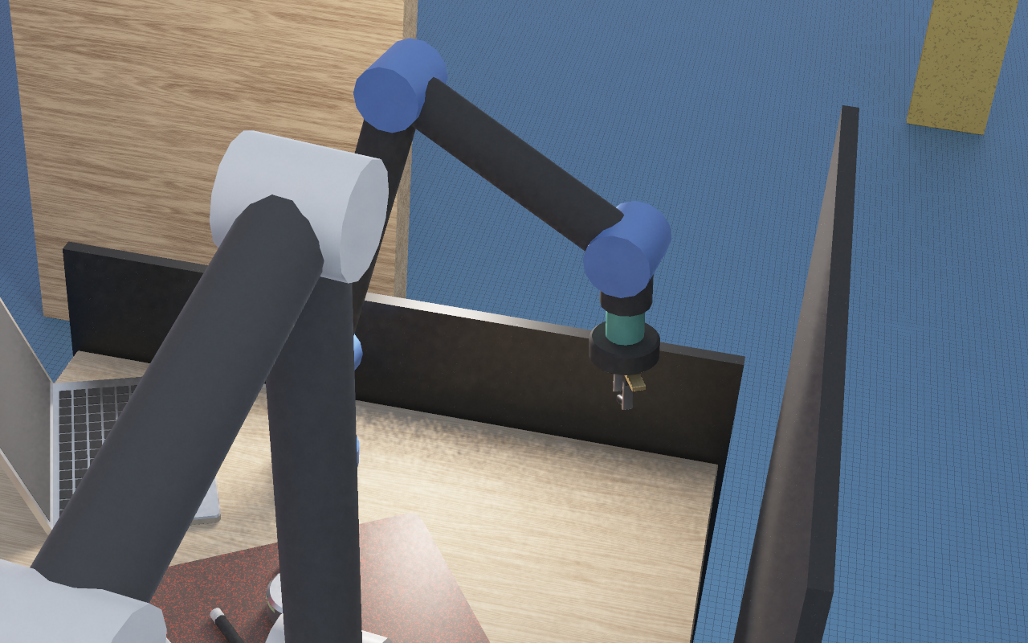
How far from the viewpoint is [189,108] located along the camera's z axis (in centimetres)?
339.8

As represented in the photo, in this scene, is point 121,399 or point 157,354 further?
point 121,399

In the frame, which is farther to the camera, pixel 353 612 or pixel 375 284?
pixel 375 284

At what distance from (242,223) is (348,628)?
0.516 meters

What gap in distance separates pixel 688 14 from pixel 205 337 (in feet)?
14.619

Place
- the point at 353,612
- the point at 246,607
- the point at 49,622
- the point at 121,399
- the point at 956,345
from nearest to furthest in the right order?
the point at 49,622
the point at 353,612
the point at 246,607
the point at 121,399
the point at 956,345

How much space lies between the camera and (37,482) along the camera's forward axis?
2022mm

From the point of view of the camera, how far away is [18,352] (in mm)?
2150

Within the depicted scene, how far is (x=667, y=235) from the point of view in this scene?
183.7 centimetres

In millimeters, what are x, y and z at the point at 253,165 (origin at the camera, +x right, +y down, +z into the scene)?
(-203, -122, 1290)

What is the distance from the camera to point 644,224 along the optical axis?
180.7 cm

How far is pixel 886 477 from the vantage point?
11.535 ft

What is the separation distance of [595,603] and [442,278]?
2.103 m

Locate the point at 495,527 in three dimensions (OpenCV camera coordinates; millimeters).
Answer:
(-23, 261, 2093)

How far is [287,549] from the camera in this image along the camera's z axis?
1542 mm

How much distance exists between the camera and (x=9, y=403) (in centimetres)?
203.0

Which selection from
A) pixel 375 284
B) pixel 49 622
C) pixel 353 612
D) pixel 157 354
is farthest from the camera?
pixel 375 284

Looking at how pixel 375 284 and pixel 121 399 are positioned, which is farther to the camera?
pixel 375 284

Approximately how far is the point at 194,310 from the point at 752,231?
3.242 meters

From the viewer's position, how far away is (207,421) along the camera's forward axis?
1144 millimetres

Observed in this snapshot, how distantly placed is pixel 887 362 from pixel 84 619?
3.078m

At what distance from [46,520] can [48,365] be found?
1699mm

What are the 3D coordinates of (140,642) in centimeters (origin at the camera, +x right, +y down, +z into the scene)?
(-23.4, 20.1, 103.8)
